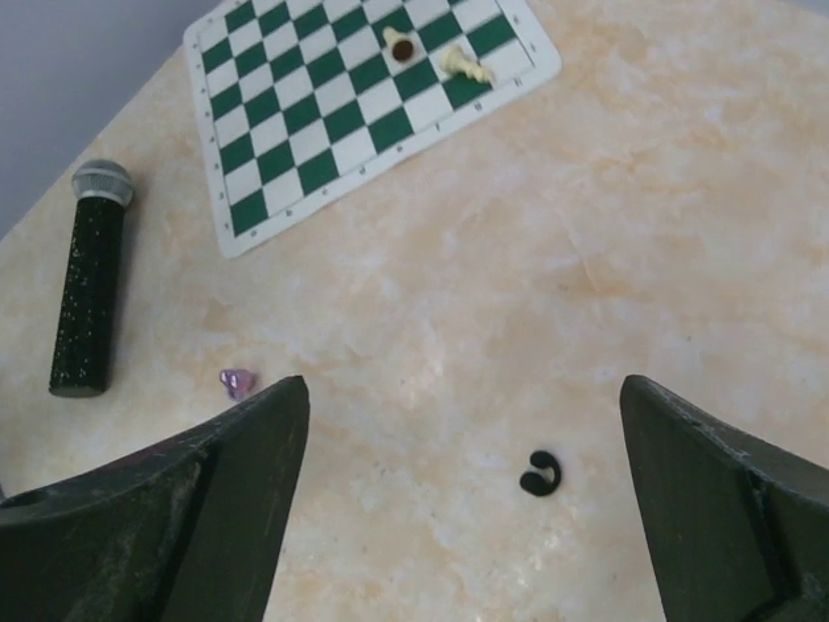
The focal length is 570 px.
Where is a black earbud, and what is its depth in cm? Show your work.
Pixel: (536, 483)
Edges: (534, 493), (552, 454)
Apparent size = sqrt((552 - 534)^2 + (493 - 454)^2) = 43 px
Actual size: about 2.6 cm
Depth = focal length * actual size / apparent size = 570 * 2.6 / 43 = 34.5 cm
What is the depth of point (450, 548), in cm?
35.4
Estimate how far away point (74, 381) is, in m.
0.470
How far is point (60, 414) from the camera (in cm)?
50.5
